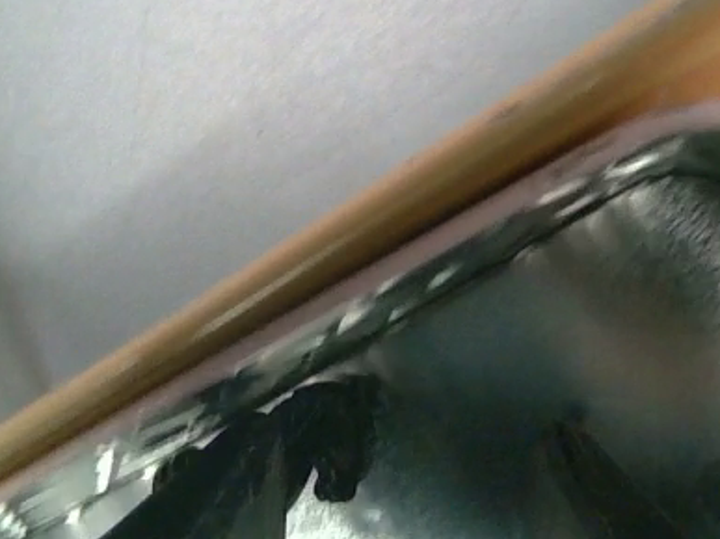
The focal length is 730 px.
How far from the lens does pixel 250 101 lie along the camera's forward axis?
11.9 centimetres

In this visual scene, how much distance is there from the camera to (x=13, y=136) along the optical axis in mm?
137

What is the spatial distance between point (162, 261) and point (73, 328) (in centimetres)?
2.1

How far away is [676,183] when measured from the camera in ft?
0.31

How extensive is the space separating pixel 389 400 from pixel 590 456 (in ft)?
0.12

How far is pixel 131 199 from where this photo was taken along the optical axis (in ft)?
0.42

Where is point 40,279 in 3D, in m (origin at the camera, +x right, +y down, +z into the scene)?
(-0.057, 0.002, 0.134)

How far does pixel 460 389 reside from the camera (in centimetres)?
10.6

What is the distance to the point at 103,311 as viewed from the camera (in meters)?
0.13

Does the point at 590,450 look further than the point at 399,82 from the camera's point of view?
No

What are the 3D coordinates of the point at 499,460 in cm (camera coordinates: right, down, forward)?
(2.0, 2.7, 10.4)

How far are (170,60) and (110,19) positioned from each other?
0.02 metres

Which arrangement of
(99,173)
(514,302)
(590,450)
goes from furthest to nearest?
(99,173) → (514,302) → (590,450)

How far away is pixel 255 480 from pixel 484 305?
1.61 inches

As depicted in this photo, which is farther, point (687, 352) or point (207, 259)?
point (207, 259)

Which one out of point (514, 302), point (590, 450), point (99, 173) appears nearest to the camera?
point (590, 450)

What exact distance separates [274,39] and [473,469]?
0.241 ft

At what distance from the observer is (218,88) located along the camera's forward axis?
12.1 centimetres

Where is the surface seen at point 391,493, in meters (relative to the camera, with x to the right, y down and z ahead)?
(0.005, 0.033, 0.110)

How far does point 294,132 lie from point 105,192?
0.04m

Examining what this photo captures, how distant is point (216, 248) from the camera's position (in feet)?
0.40

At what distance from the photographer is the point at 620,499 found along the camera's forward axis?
0.07m

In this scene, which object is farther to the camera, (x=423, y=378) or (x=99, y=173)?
(x=99, y=173)
